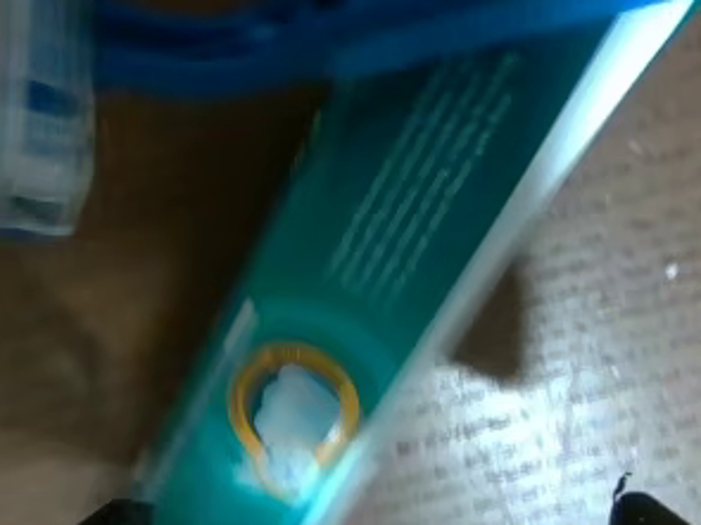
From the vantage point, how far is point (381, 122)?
0.266 ft

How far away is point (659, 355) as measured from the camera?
0.113 m

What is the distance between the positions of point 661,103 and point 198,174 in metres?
0.060

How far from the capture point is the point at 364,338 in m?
0.084

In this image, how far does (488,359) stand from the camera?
0.365ft

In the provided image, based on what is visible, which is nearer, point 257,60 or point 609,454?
point 257,60

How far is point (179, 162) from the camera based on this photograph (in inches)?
3.80

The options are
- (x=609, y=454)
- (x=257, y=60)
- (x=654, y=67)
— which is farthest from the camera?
(x=609, y=454)

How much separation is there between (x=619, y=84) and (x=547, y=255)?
1.15 inches

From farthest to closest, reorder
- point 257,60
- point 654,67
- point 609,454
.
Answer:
point 609,454 → point 654,67 → point 257,60

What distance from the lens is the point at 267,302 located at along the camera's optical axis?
0.085 metres

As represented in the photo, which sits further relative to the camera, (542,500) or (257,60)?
(542,500)

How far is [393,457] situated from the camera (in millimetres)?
117

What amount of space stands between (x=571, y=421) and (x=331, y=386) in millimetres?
49

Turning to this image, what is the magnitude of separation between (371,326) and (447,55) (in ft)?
0.097

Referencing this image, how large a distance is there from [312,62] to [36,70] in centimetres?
2.8

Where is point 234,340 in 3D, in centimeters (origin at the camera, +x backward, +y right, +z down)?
(-8.7, -1.3, 0.9)

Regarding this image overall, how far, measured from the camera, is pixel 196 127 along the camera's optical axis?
0.312 feet

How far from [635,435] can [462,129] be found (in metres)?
0.065

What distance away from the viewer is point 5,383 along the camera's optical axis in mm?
107

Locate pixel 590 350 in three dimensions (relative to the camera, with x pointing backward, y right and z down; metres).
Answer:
(-0.112, 0.035, 0.013)

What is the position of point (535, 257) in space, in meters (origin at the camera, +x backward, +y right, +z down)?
(-0.106, 0.026, -0.001)

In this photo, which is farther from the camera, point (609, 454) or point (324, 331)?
point (609, 454)
